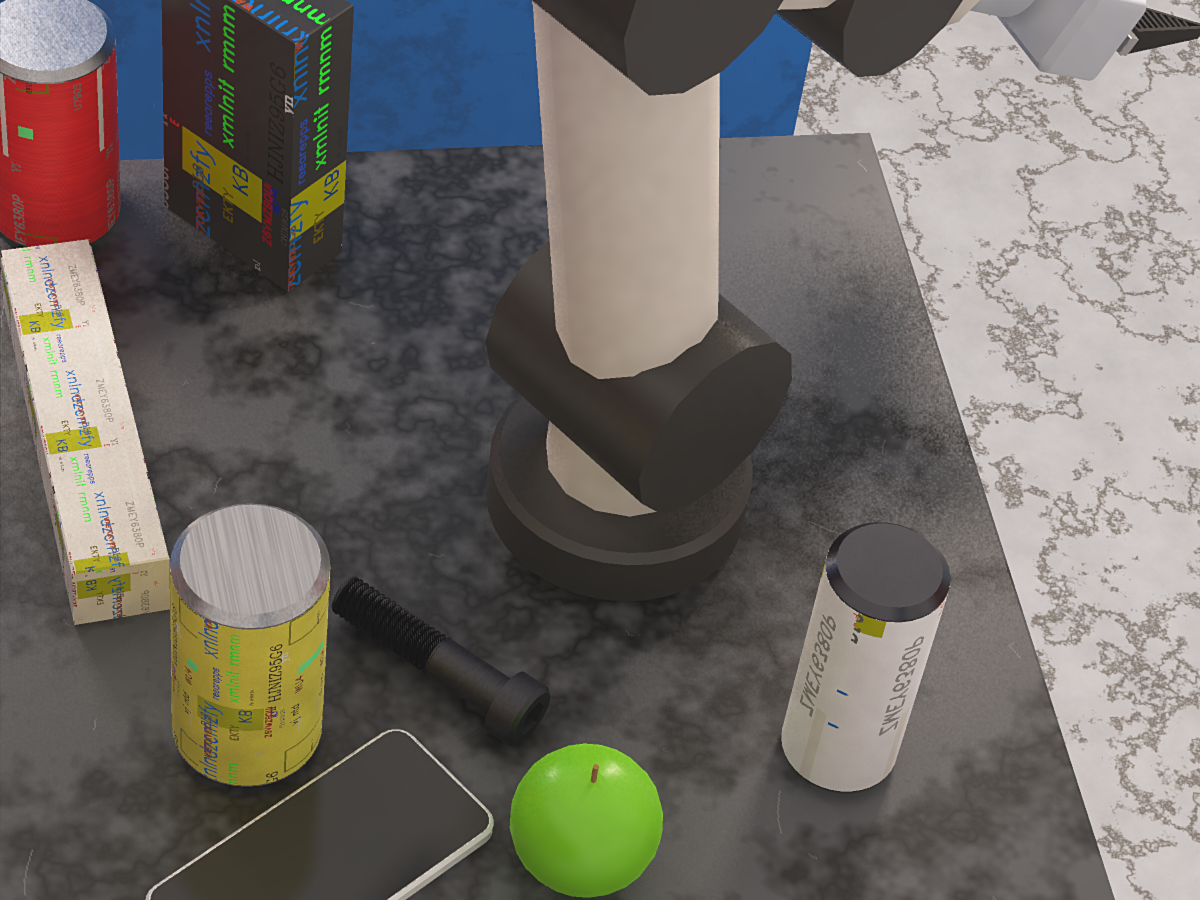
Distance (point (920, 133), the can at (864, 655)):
1.77 m
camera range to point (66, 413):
1.36 m
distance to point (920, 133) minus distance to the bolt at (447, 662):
1.63 m
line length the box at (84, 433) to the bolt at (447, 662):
0.20 m
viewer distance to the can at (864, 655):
1.23 m
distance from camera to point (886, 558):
1.22 m
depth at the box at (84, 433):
1.35 m
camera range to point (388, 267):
1.49 m
